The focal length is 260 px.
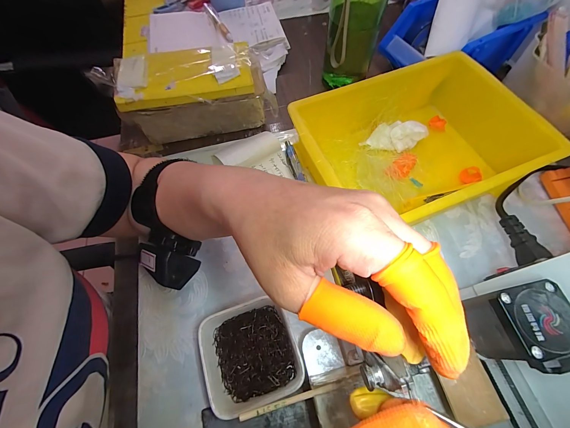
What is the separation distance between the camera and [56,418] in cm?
16.6

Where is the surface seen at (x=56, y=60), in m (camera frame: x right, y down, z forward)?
(-0.503, -0.337, 0.579)

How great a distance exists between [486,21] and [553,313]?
0.408 metres

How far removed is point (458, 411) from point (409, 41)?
1.529 ft

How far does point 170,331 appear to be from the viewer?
0.263m

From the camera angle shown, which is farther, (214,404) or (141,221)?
(141,221)

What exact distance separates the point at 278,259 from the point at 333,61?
1.135ft

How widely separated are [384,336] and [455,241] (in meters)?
0.247

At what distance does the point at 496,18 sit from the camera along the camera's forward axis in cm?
36.2

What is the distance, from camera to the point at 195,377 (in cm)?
24.5

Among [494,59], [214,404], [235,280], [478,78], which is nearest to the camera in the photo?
[214,404]

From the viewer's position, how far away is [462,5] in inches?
13.91

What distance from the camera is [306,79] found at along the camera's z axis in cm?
44.7

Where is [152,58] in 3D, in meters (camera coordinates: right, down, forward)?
(-0.161, -0.189, 0.321)

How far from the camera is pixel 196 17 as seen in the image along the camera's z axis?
510mm

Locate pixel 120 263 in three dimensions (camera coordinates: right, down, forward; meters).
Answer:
(-0.187, 0.057, 0.299)

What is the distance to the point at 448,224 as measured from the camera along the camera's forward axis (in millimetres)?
307

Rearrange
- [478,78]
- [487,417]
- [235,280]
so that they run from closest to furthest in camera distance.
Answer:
[487,417]
[235,280]
[478,78]

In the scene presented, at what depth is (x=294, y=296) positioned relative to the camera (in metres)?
0.111

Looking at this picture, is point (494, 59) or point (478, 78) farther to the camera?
point (494, 59)

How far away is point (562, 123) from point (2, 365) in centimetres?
53.2

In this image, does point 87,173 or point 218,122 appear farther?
point 218,122

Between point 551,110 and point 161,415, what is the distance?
51.2 cm
